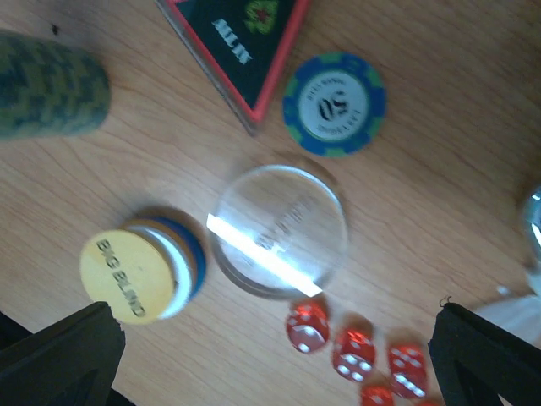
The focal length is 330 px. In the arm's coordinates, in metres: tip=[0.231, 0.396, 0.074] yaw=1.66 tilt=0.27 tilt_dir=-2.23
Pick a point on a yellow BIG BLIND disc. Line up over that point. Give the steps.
Yellow BIG BLIND disc: pixel (127, 274)
Spot straight below the gripper: (300, 243)
Offset right in the image ≈ -0.076 m
Offset up in the image ≈ -0.014 m
Image right, in the arm's axes = (cos(yaw), sin(yaw)) = (cos(1.66), sin(1.66)) = (-0.089, 0.996)
Image up, in the arm's axes = (-sin(yaw), cos(yaw)) = (-0.996, -0.089)
Move = offset right × image right + offset up × image up = -0.076 × (-0.089, 0.996) + (-0.014) × (-0.996, -0.089) = (0.021, -0.074) m
Target = tip + move = (0.231, 0.396) + (0.021, -0.074) = (0.252, 0.322) m
Distance to move = √(0.021² + (-0.074)²) = 0.077 m
Lined up before moving (within 0.02 m)? 0.077 ≥ 0.02, so no
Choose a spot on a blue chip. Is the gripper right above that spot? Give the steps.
Blue chip: pixel (335, 101)
Spot straight below the gripper: (300, 243)
Offset right in the image ≈ 0.012 m
Offset up in the image ≈ 0.061 m
Image right, in the arm's axes = (cos(yaw), sin(yaw)) = (cos(1.66), sin(1.66)) = (-0.089, 0.996)
Image up, in the arm's axes = (-sin(yaw), cos(yaw)) = (-0.996, -0.089)
Move = offset right × image right + offset up × image up = 0.012 × (-0.089, 0.996) + 0.061 × (-0.996, -0.089) = (-0.062, 0.007) m
Target = tip + move = (0.231, 0.396) + (-0.062, 0.007) = (0.169, 0.403) m
Distance to move = √((-0.062)² + 0.007²) = 0.062 m
Lined up (within 0.02 m)? 0.062 ≥ 0.02, so no
